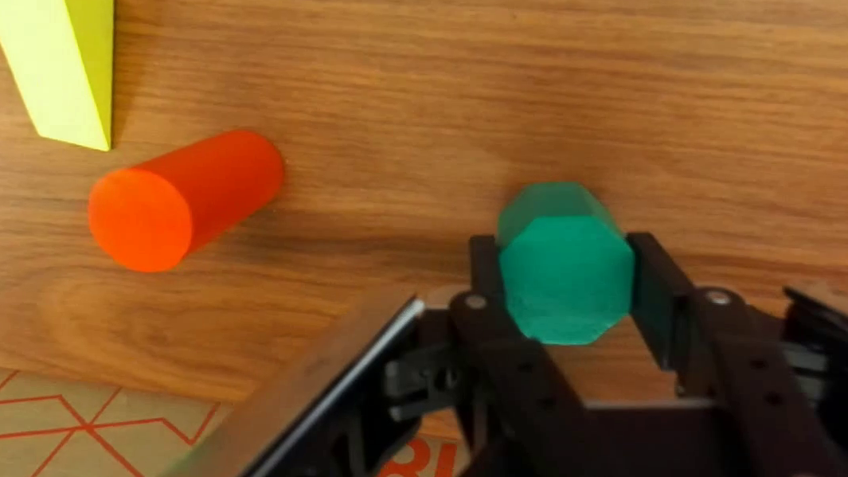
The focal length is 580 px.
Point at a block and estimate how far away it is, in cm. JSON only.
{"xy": [566, 283], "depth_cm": 16.2}
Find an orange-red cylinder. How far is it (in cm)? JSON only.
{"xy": [188, 200], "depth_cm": 16.4}
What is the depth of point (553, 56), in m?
0.203
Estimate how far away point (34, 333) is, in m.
0.271
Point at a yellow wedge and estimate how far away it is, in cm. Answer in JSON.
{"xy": [52, 53], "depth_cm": 20.3}
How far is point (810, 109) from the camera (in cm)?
19.7
